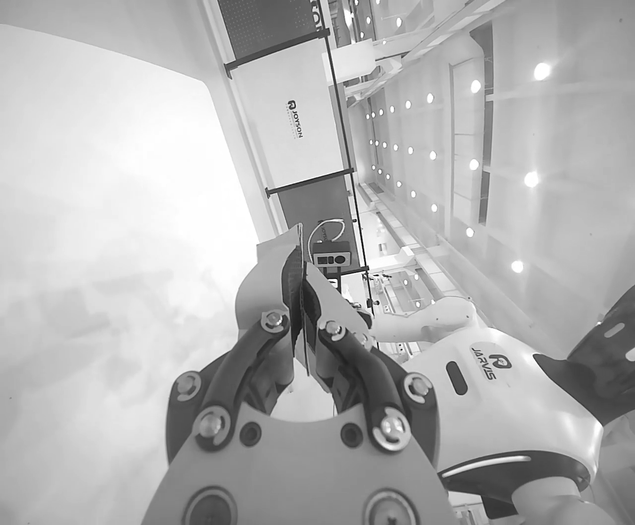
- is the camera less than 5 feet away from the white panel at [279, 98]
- No.
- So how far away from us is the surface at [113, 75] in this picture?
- Looks like 1 foot.
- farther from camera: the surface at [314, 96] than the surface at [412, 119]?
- No.
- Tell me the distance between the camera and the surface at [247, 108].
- 9 feet from the camera.
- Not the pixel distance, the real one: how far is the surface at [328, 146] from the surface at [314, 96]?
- ~2 feet
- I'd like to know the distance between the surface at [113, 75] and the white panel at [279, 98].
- Estimated: 9 feet.
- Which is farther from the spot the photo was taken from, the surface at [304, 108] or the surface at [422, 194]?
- The surface at [422, 194] is the more distant one.
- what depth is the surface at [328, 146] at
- About 9 feet from the camera.
